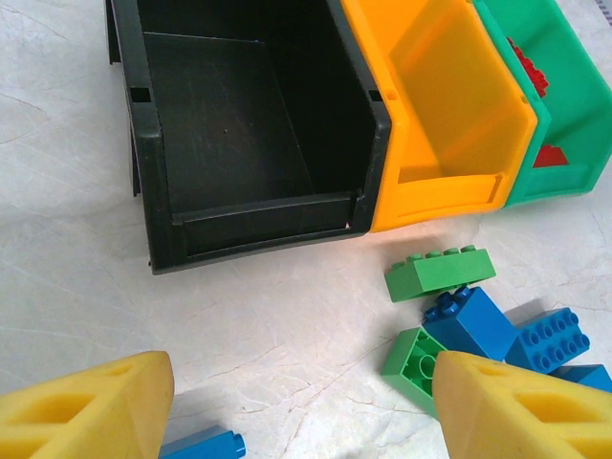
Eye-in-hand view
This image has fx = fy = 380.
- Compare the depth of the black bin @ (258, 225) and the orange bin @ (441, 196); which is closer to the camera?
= black bin
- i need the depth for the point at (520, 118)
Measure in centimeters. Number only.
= 24.3
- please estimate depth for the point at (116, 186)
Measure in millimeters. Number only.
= 205
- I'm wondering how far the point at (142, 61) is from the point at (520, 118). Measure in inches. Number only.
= 8.9
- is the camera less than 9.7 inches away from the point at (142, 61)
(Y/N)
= Y
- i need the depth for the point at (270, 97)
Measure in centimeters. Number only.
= 26.5
